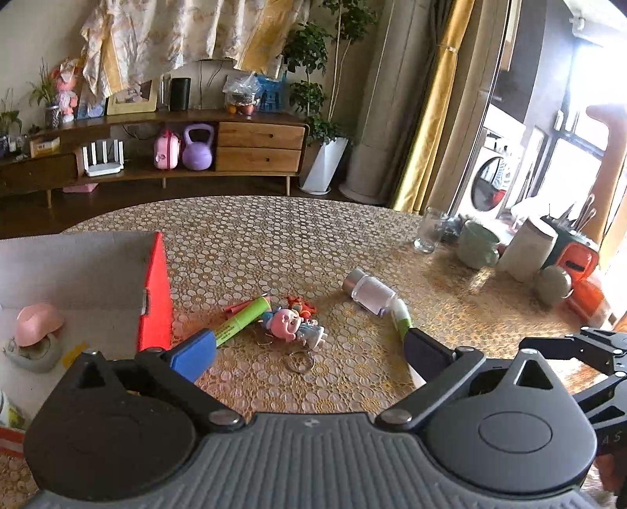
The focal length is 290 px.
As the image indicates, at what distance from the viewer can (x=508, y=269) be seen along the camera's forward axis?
56.2 centimetres

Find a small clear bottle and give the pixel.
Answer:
(370, 292)

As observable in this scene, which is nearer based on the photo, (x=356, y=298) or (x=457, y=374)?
(x=457, y=374)

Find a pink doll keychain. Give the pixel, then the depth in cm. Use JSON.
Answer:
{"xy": [292, 327], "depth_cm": 31.0}

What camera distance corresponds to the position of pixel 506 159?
1.863 metres

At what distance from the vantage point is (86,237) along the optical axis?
0.238 meters

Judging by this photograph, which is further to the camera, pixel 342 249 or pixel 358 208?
pixel 358 208

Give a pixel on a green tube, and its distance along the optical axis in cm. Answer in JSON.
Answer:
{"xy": [245, 319], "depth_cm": 30.5}

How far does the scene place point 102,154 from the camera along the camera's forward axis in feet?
4.428

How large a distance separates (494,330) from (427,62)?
5.561 feet

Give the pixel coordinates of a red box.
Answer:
[156,297]

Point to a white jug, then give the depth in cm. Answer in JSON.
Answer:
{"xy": [528, 248], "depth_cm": 50.3}

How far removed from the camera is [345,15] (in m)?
1.304

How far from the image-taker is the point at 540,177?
88.53 inches

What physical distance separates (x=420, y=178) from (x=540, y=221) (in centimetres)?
126.6

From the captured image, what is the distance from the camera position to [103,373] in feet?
0.218

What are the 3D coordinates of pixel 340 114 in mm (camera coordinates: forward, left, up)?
(1762, -198, 966)

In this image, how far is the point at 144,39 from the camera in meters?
1.111

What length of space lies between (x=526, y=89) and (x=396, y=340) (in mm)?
2595

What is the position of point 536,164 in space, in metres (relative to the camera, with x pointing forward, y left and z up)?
(2.151, -2.242, 0.951)

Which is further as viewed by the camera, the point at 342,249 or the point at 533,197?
the point at 533,197

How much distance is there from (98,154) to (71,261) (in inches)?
63.84
